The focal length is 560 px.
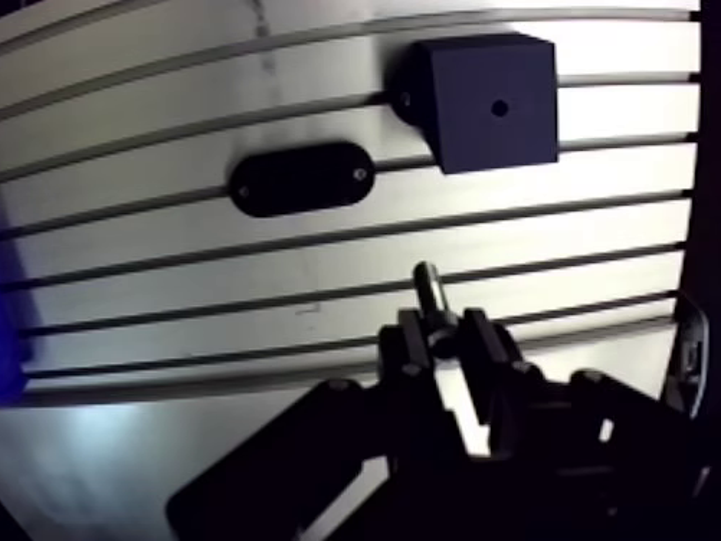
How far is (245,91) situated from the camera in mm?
360

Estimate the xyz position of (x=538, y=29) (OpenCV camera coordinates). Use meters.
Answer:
(0.125, -0.168, 0.345)

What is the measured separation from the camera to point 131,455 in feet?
1.69

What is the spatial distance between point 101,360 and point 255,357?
5.83 inches

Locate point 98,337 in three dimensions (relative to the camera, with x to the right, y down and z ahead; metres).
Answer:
(-0.235, 0.060, 0.456)

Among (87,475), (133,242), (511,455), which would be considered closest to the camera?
(511,455)

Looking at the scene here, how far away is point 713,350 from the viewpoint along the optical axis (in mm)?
1734

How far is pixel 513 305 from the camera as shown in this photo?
455mm

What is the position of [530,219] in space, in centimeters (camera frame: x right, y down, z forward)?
(13.3, -4.0, 41.7)

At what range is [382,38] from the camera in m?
0.35

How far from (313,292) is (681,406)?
0.40m

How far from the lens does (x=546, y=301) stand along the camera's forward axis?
454mm

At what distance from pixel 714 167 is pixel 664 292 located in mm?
1255

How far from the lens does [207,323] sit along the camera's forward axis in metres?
0.45

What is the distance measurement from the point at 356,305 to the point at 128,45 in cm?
26.7

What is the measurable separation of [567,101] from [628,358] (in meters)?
0.26

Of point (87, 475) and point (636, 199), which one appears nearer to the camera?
point (636, 199)

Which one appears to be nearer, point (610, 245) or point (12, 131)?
point (12, 131)

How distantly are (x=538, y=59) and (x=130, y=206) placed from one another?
0.31 metres

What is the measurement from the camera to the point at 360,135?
1.252ft

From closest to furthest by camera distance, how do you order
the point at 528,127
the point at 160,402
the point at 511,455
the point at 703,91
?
the point at 511,455
the point at 528,127
the point at 160,402
the point at 703,91

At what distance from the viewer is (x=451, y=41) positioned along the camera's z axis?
1.070ft
